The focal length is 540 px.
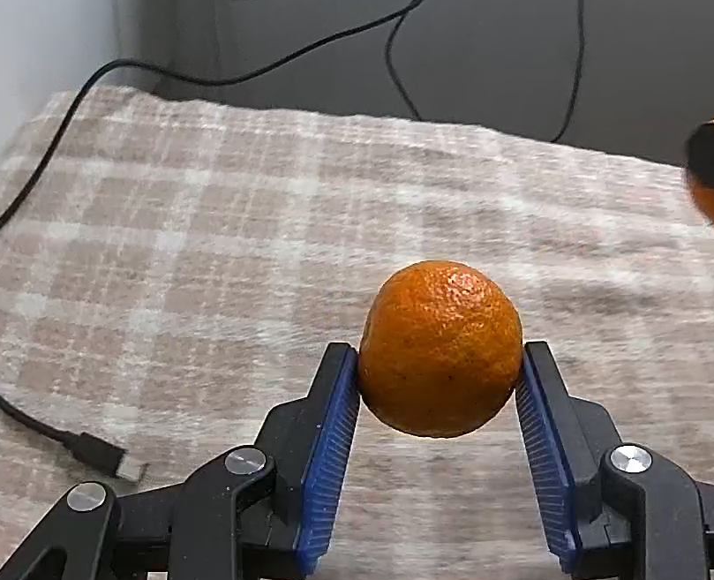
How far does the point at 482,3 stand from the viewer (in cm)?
45.6

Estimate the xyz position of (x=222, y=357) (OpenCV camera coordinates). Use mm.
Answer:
(-47, 24, 185)

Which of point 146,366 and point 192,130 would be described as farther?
point 192,130

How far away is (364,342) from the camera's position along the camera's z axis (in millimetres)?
115

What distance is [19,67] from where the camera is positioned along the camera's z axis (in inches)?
9.59

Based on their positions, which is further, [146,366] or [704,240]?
[704,240]

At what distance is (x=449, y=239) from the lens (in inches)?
9.00

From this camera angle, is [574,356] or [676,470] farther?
[574,356]

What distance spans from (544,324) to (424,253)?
57 millimetres

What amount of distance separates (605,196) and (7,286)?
0.284 metres

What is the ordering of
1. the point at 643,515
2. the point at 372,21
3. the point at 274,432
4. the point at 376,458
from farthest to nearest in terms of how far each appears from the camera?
the point at 372,21
the point at 376,458
the point at 274,432
the point at 643,515

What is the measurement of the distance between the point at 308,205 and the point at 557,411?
0.535 ft

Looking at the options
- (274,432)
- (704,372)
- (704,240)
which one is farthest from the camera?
(704,240)

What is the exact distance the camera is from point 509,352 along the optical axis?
0.109m

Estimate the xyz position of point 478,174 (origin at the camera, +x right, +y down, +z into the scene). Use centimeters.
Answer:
(5.9, -5.6, 25.5)

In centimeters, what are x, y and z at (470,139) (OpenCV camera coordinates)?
(5.9, -7.8, 27.2)

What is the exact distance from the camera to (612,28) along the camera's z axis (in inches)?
18.23

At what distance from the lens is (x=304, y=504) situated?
0.078m

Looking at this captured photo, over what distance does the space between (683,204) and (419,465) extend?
21.4 cm

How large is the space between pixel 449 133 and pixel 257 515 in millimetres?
236

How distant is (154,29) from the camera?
1.466 ft

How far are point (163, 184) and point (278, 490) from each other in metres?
0.184

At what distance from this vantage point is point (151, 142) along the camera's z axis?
24.4 cm
